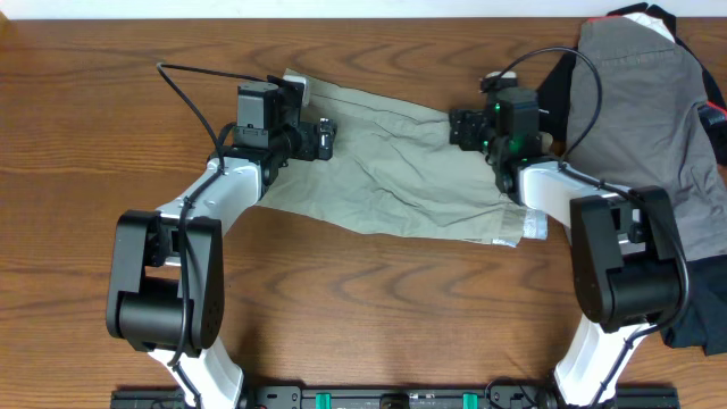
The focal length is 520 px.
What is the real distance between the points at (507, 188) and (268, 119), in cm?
34.9
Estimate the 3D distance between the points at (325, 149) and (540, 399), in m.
0.491
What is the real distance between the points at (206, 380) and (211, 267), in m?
0.174
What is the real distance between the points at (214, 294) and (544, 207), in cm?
41.6
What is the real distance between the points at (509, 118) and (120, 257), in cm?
53.9
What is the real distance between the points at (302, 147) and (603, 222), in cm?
48.0
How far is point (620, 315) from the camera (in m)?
0.501
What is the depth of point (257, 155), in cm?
67.9
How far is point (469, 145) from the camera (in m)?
0.877
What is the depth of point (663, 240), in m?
0.503
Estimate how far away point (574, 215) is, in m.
0.526
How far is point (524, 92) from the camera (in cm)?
75.9
